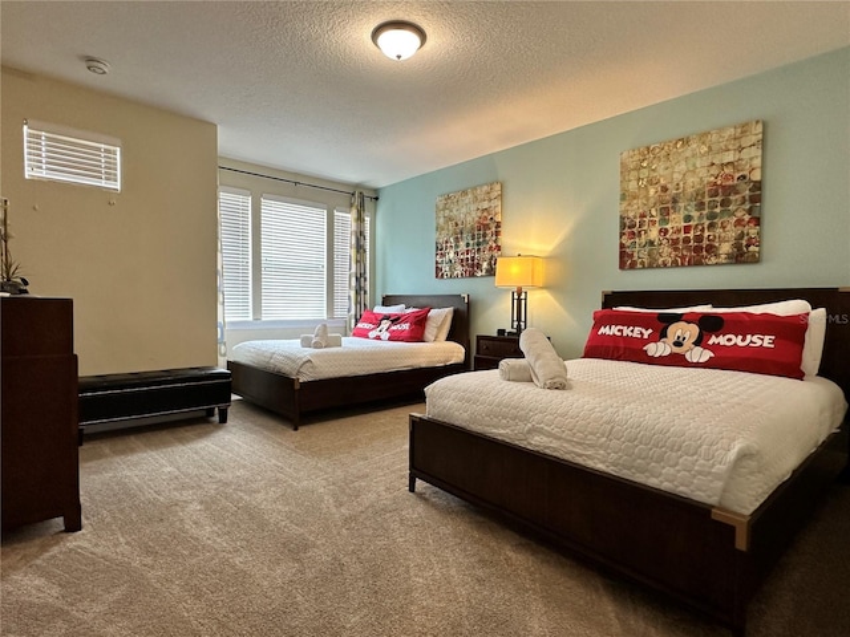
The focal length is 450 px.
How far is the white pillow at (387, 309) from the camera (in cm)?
550.4
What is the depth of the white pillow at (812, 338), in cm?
251.6
